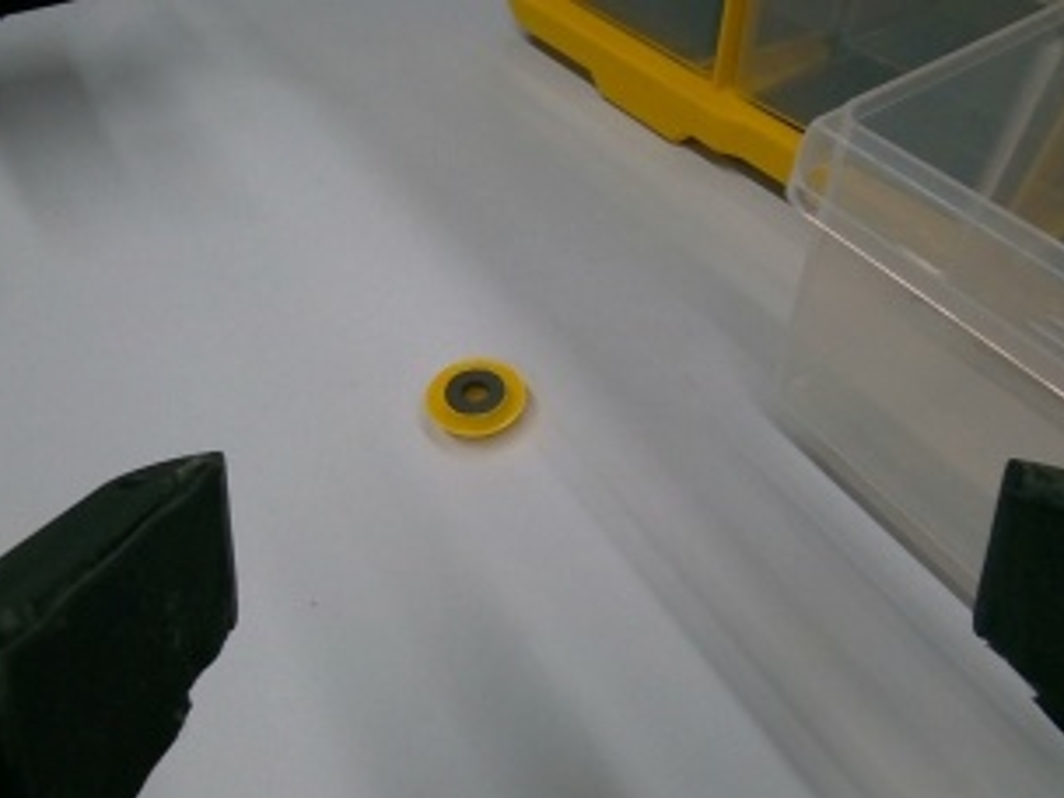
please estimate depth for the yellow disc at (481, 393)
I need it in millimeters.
230 mm
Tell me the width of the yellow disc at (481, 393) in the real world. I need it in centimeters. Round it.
3 cm
